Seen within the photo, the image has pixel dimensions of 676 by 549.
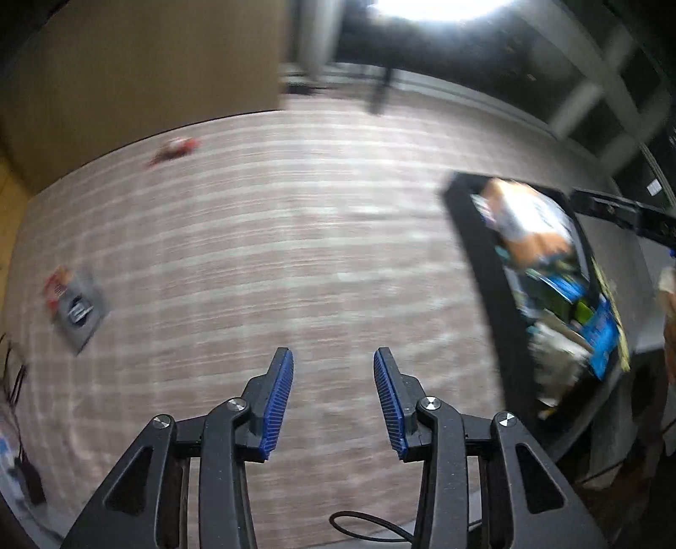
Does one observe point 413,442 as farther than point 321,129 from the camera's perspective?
No

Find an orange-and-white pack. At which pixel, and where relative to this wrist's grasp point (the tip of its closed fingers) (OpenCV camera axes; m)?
(527, 223), offset (0.208, -0.098, 0.089)

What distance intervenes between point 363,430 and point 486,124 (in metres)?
0.56

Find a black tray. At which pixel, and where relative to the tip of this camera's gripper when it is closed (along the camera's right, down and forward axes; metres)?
[477, 262], offset (0.155, -0.057, 0.124)

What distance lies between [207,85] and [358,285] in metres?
0.37

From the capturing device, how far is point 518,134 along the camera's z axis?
1.359 feet

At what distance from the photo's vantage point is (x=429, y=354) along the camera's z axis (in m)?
0.22

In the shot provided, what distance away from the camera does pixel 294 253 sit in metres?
0.23

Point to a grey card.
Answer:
(78,312)

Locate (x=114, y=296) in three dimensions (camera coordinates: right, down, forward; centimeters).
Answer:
(-21.9, 1.4, 18.8)

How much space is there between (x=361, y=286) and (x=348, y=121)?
0.777 feet

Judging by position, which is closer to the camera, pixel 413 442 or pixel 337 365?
pixel 413 442

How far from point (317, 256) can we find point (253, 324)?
8.3cm

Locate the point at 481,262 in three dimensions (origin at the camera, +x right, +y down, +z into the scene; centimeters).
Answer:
(15.7, -2.1, 24.8)

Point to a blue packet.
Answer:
(603,333)

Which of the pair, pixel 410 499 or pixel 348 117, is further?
pixel 348 117

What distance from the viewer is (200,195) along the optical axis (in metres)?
0.24

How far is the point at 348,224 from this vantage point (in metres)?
0.25

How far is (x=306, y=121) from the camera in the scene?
0.969ft

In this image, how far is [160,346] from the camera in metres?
0.18

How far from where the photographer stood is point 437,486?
0.04m
